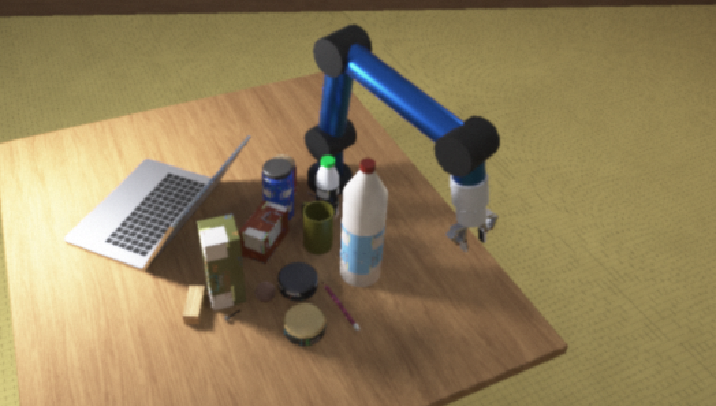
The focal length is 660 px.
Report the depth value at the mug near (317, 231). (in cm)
About 144 cm

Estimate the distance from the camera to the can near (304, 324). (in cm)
About 131 cm

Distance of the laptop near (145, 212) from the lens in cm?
About 155 cm

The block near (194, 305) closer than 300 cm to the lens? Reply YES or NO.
YES

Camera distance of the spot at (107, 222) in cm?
About 152 cm

